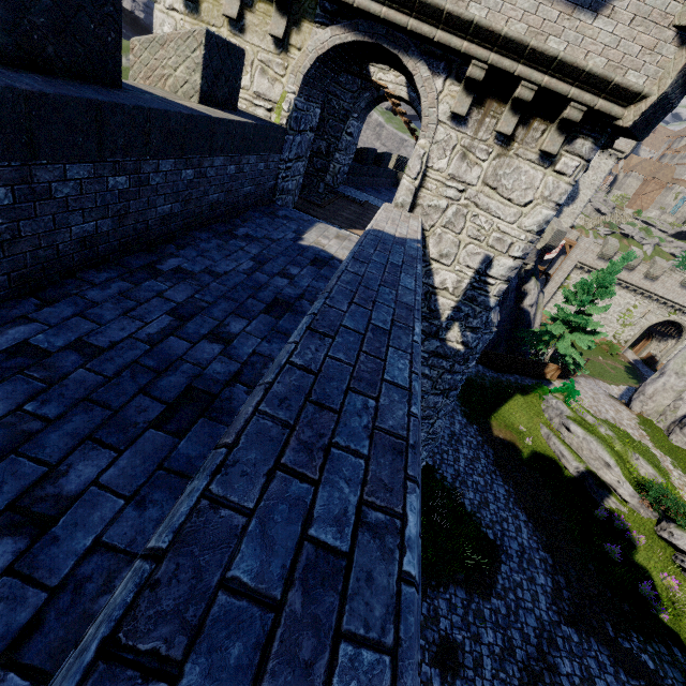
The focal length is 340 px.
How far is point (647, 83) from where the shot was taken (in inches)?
235

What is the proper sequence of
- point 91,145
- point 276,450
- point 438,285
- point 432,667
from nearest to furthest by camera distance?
1. point 276,450
2. point 91,145
3. point 438,285
4. point 432,667

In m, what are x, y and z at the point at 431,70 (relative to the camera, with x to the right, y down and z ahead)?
(1.76, -5.43, 6.83)

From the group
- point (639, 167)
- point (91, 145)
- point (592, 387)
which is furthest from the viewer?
point (639, 167)

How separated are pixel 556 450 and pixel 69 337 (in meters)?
24.0

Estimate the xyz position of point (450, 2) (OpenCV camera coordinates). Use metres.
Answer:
(1.87, -5.92, 5.97)

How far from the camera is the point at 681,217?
230 feet

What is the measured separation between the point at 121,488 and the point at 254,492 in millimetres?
1379

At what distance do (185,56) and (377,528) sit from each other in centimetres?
693

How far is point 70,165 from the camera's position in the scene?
3.21 meters

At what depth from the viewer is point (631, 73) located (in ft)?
19.5

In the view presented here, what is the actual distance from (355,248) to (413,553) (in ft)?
12.2

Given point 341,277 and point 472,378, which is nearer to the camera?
point 341,277

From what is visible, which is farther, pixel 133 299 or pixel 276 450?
pixel 133 299

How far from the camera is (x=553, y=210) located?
766 cm

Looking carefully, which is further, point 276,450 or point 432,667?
point 432,667

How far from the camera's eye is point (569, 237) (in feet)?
143

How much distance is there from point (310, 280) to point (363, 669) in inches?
201

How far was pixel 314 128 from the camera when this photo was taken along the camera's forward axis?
9.42m

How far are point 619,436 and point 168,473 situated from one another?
997 inches

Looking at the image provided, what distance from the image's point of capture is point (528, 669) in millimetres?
11258

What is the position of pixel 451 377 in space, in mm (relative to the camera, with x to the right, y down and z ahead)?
(3162, 1012, 9969)

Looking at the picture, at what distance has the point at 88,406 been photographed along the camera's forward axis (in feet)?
8.38
